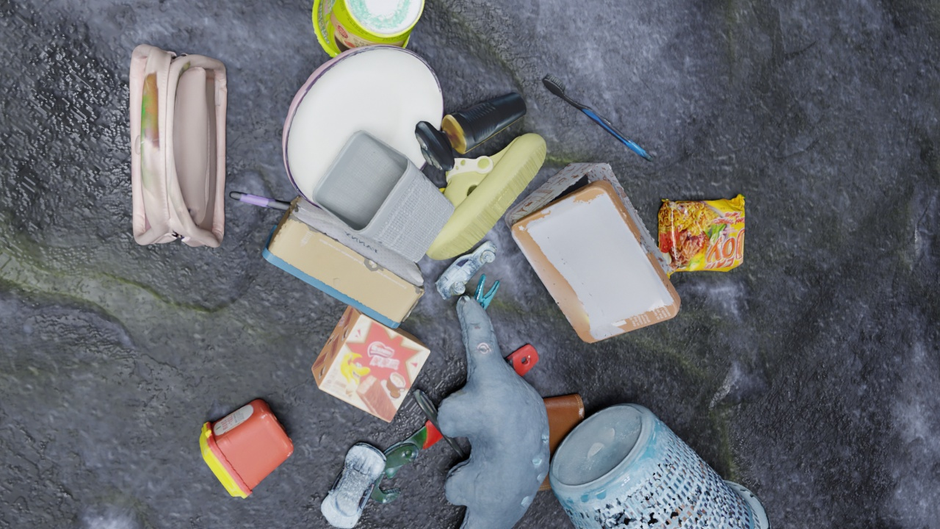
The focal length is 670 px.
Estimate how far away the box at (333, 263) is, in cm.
73.7
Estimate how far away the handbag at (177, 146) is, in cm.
60.8
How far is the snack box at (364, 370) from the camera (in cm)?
77.1
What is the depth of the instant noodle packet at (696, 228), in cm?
91.3
